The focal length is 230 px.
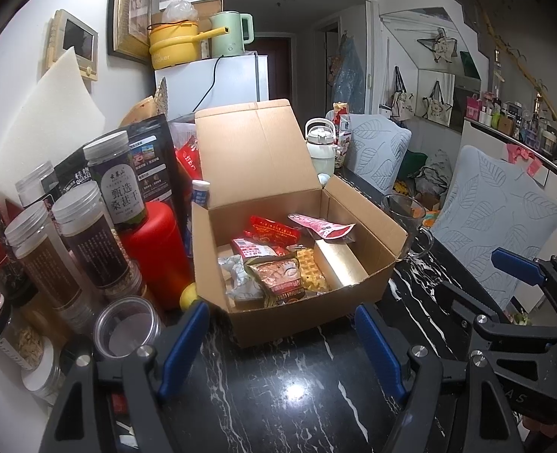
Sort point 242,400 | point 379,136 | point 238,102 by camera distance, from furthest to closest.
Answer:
point 238,102
point 379,136
point 242,400

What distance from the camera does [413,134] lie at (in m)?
1.98

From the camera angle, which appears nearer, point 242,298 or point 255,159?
point 242,298

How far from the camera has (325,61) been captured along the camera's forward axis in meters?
2.51

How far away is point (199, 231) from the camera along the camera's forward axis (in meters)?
0.32

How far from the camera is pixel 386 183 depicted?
2.312 ft

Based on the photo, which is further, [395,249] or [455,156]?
[455,156]

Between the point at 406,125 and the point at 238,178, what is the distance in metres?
2.20

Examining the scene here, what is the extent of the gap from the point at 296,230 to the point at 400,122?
2.07 meters

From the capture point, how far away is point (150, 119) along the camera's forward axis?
12.59 inches

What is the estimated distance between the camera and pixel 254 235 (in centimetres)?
40.8

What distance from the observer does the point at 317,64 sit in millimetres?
2674

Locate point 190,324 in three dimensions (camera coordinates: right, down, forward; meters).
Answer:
(-0.041, 0.044, 0.094)

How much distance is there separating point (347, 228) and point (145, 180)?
13.44 inches

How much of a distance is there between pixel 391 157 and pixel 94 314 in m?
0.83

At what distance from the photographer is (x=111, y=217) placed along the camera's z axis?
226mm

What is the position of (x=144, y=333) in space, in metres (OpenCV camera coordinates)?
(-0.154, 0.119, 0.213)

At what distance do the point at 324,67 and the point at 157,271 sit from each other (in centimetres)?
327.2

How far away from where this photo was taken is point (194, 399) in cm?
21.4

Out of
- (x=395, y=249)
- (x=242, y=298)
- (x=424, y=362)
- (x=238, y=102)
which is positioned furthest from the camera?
(x=238, y=102)

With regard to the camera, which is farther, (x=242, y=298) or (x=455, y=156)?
(x=455, y=156)

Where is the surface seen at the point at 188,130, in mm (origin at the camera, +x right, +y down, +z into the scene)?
(-232, -250, 534)

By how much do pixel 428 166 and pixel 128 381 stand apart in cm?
234.2
